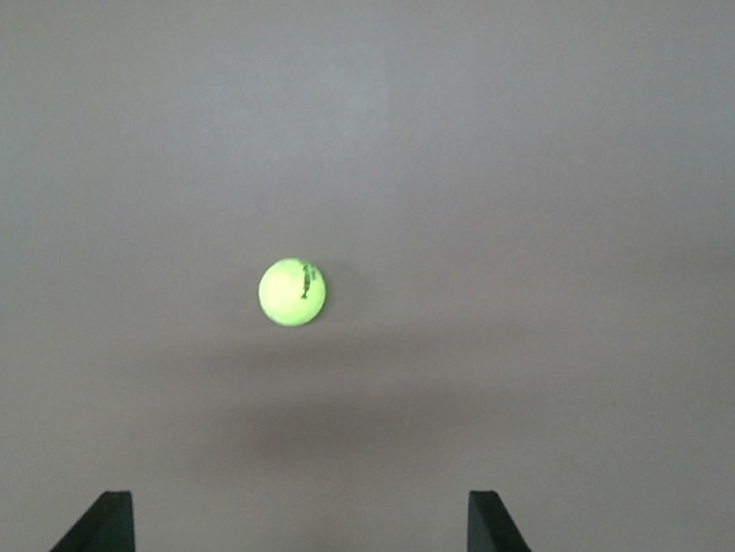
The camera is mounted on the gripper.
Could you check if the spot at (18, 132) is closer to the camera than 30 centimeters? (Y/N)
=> N
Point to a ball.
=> (292, 293)
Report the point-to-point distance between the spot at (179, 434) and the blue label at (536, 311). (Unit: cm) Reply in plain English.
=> I'd need a view that shows the blue label, and this one doesn't.
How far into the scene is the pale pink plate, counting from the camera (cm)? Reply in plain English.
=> The camera can't see the pale pink plate from here.
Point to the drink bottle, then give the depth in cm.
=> I can't answer that: there isn't a drink bottle in the photo.
